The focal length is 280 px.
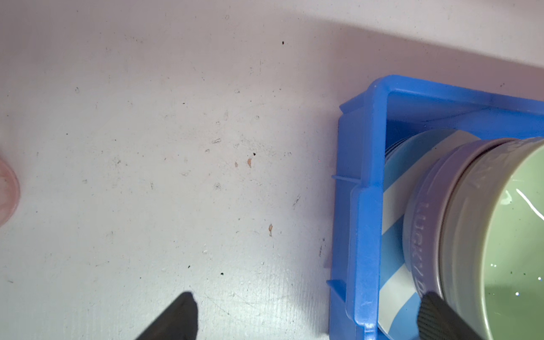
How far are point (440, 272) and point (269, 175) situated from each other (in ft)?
0.53

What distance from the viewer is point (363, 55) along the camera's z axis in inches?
11.44

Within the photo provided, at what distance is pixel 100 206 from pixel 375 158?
0.730 feet

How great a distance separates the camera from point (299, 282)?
0.941 ft

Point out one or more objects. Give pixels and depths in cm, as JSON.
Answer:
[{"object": "lavender bowl", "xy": [422, 234], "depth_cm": 19.0}]

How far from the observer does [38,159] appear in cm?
24.7

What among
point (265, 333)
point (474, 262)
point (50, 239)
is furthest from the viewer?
point (265, 333)

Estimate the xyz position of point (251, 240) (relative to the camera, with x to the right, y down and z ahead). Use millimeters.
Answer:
(-17, 61, 277)

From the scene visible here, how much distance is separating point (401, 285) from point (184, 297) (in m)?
0.22

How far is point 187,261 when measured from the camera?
0.880 ft

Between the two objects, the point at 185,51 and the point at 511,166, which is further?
the point at 185,51

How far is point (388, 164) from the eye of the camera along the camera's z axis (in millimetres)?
241

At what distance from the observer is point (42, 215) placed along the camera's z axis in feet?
0.82

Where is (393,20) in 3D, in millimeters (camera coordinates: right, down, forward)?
(139, -158, 296)

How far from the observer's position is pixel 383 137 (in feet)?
0.63

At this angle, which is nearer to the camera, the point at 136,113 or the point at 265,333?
the point at 136,113

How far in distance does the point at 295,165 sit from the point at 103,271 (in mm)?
180

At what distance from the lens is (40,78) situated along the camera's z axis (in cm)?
24.4
